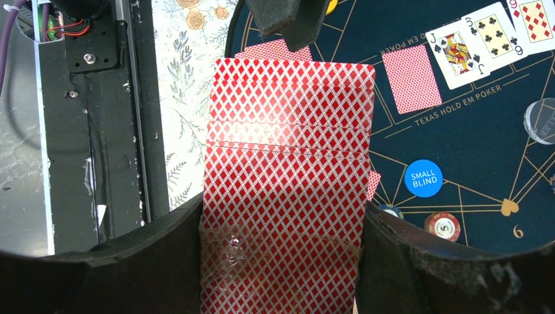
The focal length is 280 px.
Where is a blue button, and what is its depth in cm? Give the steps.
Position in the image: (423, 174)
Edges: (410, 165), (437, 192)
Size in pixels = √((437 − 410)² + (192 − 165)²) = 38 px
Actual size ≈ 5.0 cm
Distance = focal length × actual size ÷ size in pixels = 280 × 5.0 ÷ 38 = 36.8 cm
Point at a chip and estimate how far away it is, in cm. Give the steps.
Position in the image: (442, 225)
Edges: (427, 218), (460, 232)
Size in pixels = √((460 − 427)² + (232 − 218)²) = 36 px
Actual size ≈ 4.4 cm
Distance = focal length × actual size ÷ size in pixels = 280 × 4.4 ÷ 36 = 34.2 cm
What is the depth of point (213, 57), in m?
0.398
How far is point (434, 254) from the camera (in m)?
0.062
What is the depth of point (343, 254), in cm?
10.8
